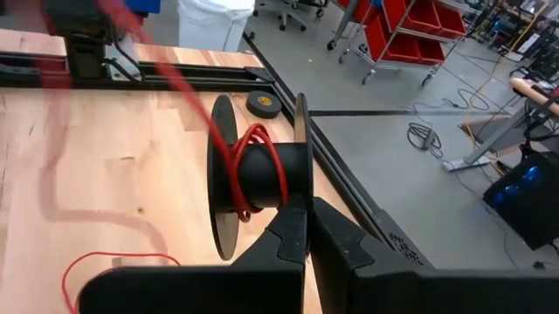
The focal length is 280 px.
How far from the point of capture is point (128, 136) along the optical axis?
1.463 ft

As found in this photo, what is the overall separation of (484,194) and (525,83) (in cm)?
87.8

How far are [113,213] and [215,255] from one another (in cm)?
13.8

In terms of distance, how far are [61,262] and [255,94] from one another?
1.471 ft

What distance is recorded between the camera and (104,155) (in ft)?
1.329

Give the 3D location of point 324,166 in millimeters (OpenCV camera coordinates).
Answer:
(83, 15, 540)

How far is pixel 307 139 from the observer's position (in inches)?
4.39

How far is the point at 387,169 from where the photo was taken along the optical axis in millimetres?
2013

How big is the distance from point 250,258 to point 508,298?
44 millimetres

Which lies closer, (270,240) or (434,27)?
(270,240)

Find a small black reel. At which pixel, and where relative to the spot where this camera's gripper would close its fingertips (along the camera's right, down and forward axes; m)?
(258,174), offset (-0.020, -0.012, 0.010)

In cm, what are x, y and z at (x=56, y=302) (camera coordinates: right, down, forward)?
(-21.9, 14.0, 27.2)

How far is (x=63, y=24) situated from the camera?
16.13 inches

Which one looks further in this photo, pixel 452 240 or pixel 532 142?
pixel 532 142

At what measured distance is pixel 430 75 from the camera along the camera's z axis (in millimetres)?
3522

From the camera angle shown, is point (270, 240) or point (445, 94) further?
point (445, 94)

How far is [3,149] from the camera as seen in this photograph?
0.362m

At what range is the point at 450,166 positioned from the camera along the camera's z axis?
7.572 ft
